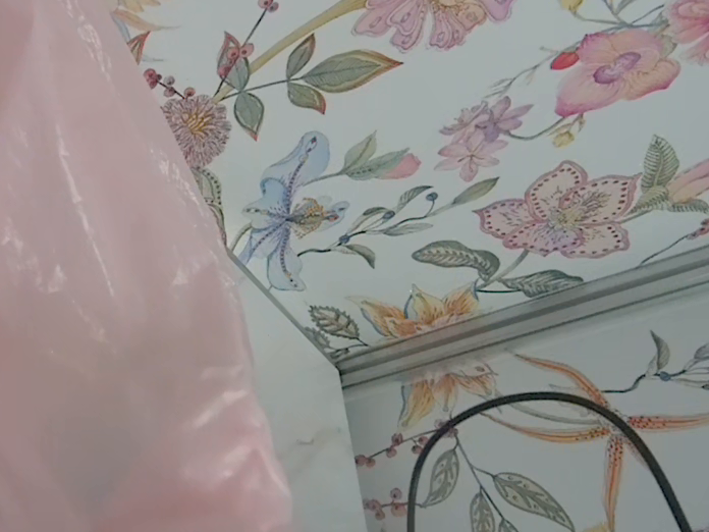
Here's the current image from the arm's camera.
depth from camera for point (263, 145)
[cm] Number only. 69.8
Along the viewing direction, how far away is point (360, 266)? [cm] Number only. 88.1
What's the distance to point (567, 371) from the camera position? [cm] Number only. 95.0
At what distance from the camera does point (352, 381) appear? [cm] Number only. 101.9
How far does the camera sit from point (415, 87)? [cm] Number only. 68.8
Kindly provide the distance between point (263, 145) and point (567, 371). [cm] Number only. 47.1
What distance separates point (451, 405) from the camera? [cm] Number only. 97.6
